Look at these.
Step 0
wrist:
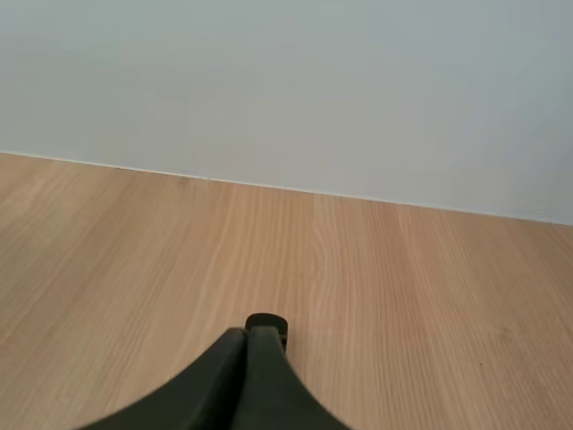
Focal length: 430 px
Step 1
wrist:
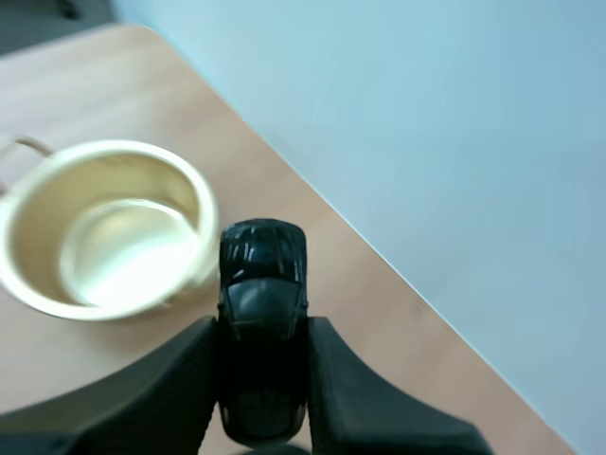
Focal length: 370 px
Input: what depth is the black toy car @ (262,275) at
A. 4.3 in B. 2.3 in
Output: A
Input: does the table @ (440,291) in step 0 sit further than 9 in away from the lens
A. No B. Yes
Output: B
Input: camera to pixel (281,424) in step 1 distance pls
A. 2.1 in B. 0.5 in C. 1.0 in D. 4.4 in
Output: D
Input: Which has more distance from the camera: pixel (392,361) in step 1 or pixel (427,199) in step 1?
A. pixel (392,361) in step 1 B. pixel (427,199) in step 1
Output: A
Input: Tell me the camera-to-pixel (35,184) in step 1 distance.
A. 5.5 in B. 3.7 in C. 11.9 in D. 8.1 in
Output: C
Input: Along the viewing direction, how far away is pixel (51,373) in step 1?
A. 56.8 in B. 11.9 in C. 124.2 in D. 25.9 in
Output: B
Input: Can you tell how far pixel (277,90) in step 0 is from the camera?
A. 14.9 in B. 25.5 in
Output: A
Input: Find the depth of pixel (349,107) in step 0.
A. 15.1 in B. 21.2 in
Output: A
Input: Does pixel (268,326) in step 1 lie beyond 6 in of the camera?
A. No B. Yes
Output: A
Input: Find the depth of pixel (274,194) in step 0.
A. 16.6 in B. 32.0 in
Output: A
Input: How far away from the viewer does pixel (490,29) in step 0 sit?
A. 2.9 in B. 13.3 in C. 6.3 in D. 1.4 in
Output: B
